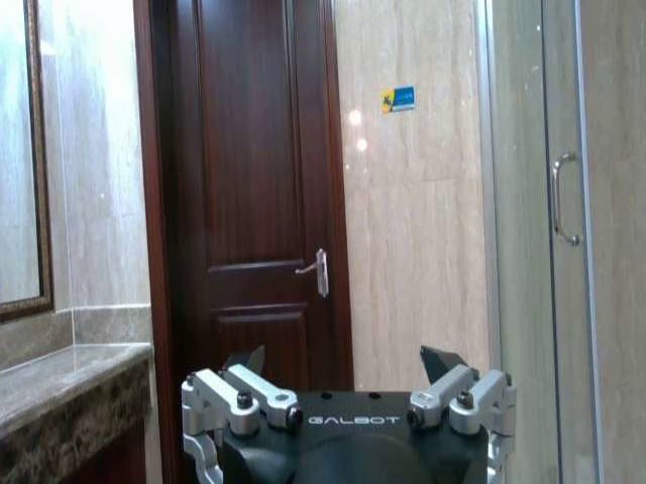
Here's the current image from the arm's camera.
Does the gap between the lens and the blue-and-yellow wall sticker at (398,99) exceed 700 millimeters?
Yes
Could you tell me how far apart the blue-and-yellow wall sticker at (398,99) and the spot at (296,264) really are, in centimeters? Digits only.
65.8
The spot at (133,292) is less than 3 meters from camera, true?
Yes
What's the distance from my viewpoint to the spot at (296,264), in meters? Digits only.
1.437
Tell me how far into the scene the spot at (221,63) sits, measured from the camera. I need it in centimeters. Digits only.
147.4
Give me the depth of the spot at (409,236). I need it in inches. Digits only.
50.2
